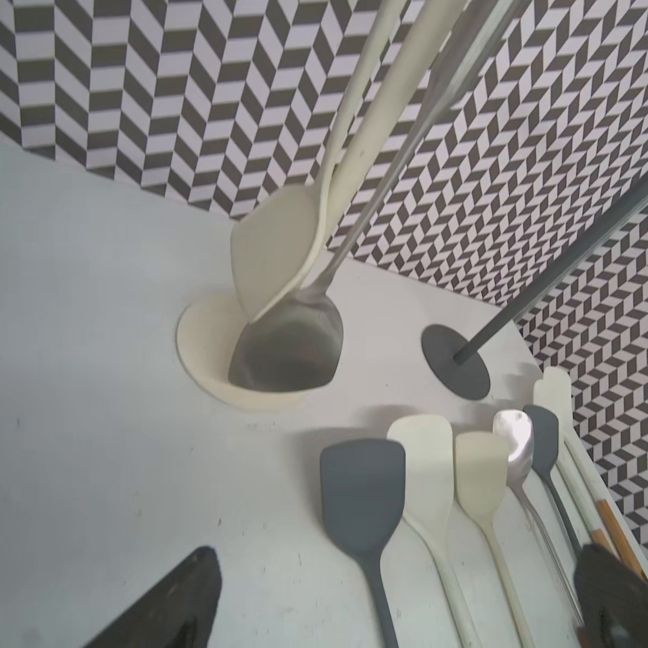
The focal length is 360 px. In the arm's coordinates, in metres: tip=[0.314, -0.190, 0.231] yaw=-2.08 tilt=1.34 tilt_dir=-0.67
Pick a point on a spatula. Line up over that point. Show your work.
Spatula: at (422, 433)
Going straight down, the gripper lands: below the picture
Gap right in the picture ≈ 0.175 m
Gap up in the picture ≈ 0.195 m
Picture right, in the arm's axes = (cos(yaw), sin(yaw)) = (cos(-2.08), sin(-2.08)) = (-0.487, -0.873)
Picture up, in the arm's axes = (-sin(yaw), cos(yaw)) = (0.873, -0.487)
Move = gap right × picture right + gap up × picture up = 0.175 × (-0.487, -0.873) + 0.195 × (0.873, -0.487) = (0.085, -0.248) m
Goal = tip + move = (0.314, -0.190) + (0.085, -0.248) = (0.399, -0.438) m
Distance to move = √(0.085² + (-0.248)²) = 0.262 m
Lined up before the move (within 0.02 m)? 0.262 ≥ 0.02, so no
